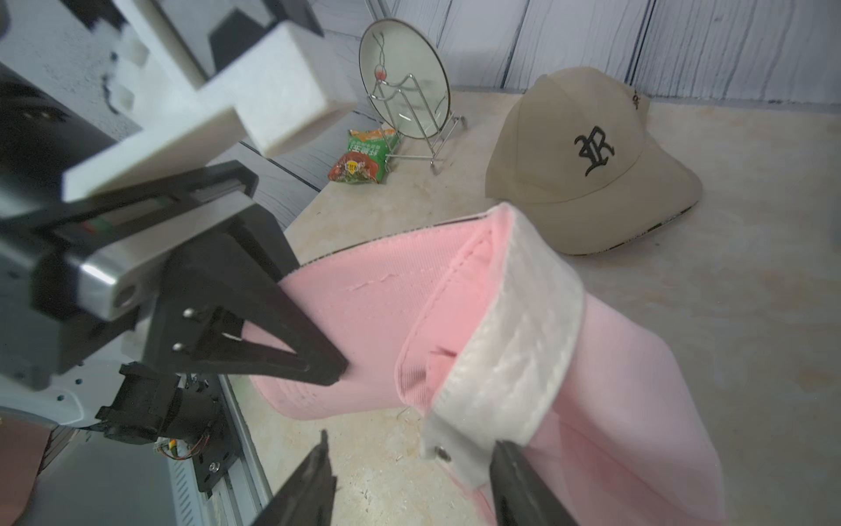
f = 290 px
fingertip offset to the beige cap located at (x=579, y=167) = Right 18 cm, up 5 cm, forward 29 cm.
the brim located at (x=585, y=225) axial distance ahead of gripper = 27 cm.
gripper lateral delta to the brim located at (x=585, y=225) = Right 20 cm.
